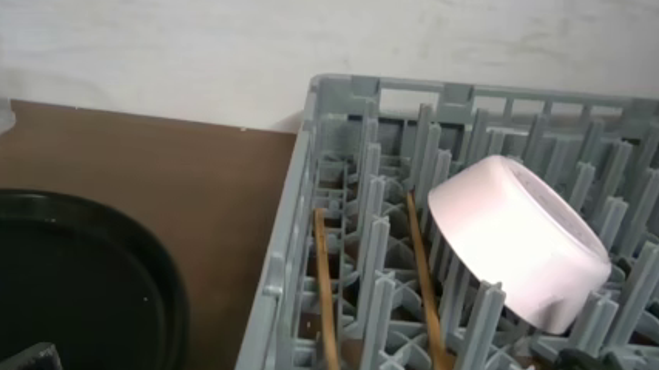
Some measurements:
(1) I'd like the distance from the camera to the bowl.
Solution: 10.9 in
(2) Would a ruler show the bowl as wider than 8 in?
Solution: no
